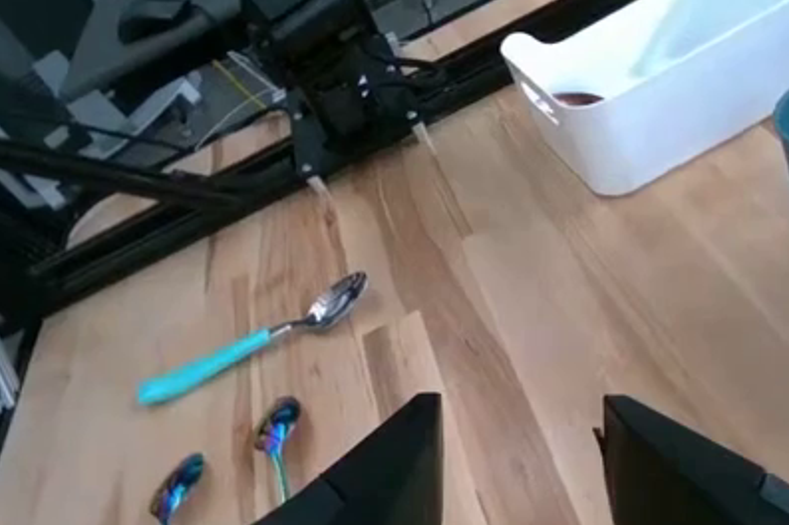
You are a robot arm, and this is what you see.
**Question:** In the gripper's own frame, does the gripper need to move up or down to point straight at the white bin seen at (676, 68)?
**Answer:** up

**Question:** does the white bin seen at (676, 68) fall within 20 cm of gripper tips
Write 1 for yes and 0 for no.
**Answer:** 0

